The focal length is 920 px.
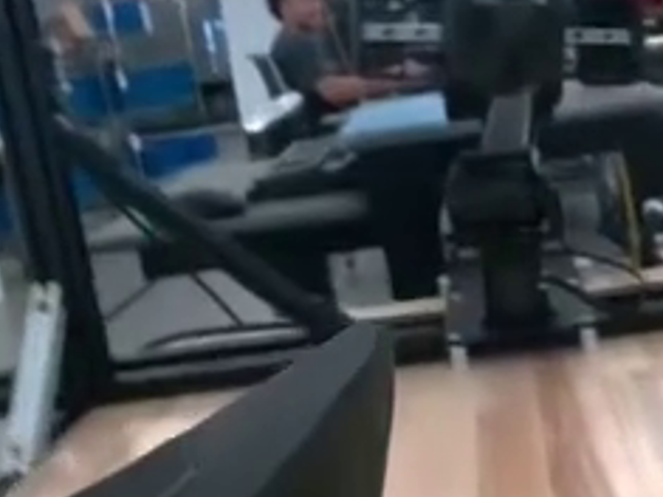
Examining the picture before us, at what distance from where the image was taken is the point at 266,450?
0.077m

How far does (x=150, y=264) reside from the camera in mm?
1170

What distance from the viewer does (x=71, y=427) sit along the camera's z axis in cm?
77.2

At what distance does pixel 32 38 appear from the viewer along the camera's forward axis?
75.3 cm

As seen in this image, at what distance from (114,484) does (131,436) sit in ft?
2.247

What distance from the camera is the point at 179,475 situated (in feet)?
0.240

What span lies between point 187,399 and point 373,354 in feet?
2.309

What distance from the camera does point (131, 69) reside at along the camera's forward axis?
4.628 m

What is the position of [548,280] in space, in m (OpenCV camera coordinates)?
(0.186, 0.028, 0.771)

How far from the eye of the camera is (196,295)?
1049mm

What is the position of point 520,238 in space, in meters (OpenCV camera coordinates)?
(0.156, -0.008, 0.741)

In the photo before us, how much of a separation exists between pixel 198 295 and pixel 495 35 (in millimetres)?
592

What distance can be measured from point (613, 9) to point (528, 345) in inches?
11.33

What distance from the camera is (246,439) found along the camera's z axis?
0.257ft

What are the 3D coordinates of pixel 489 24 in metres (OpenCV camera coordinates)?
(0.094, -0.133, 0.534)

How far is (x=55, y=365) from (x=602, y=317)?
0.429 m

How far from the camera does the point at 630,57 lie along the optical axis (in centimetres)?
56.8

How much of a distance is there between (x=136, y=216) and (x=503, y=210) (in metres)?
0.328
